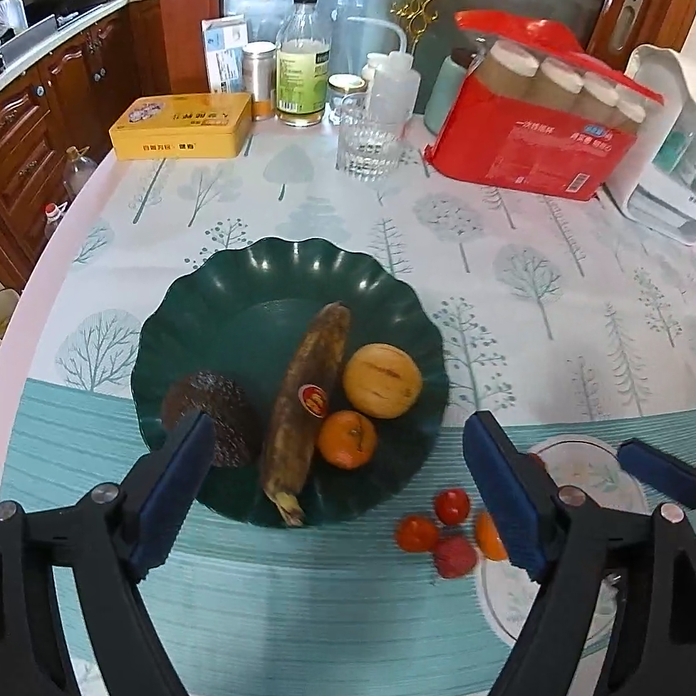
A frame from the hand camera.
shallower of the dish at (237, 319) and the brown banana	the brown banana
